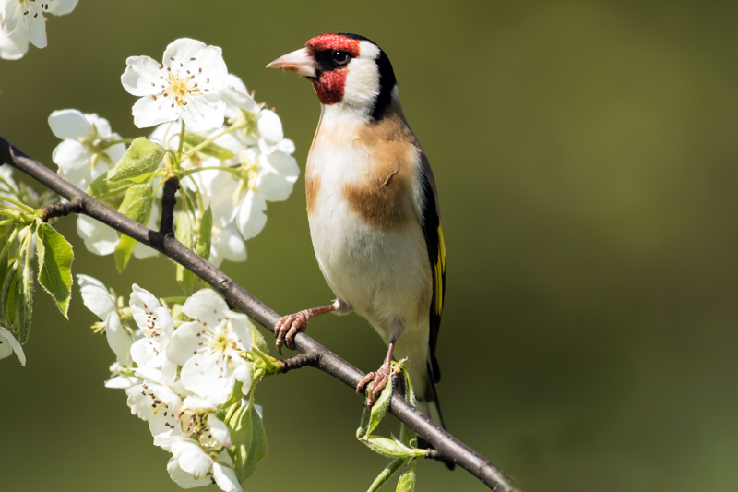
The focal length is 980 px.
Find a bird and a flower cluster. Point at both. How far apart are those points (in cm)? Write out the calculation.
Bird: pixel (372, 210), depth ~ 27.0 cm
Flower cluster: pixel (193, 146), depth ~ 24.5 cm
Difference in the image plane ~ 4.7 cm
Depth difference = 27.0 - 24.5 = 2.5 cm
Straight-line distance = sqrt(difference in the image plane**2 + depth difference**2) = sqrt(4.7**2 + 2.5**2) = 5.3 cm
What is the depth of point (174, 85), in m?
0.229
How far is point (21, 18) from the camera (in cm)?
22.5
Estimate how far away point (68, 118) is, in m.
0.244
